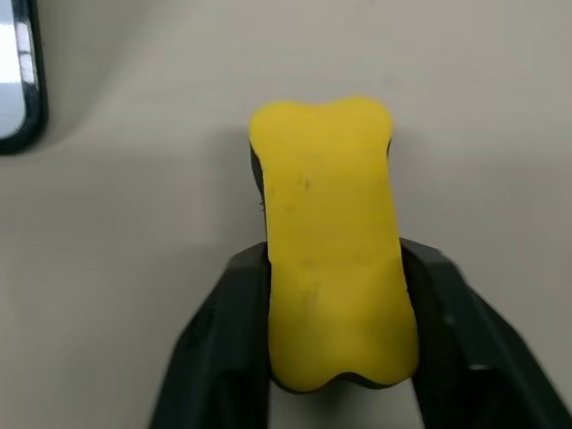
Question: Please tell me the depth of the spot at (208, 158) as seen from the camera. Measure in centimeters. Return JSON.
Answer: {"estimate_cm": 11.7}

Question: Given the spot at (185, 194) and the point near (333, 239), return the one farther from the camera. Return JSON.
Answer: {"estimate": "spot at (185, 194)"}

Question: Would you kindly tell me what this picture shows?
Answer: A yellow object with notched ends sits between two black gripper fingers above a pale surface, with the corner of a dark-edged item at the upper left.

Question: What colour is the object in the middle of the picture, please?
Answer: The object in the middle is yellow.

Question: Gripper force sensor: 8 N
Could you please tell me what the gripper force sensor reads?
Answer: 8 N

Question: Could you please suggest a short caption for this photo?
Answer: Yellow bone-shaped object between gripper fingers

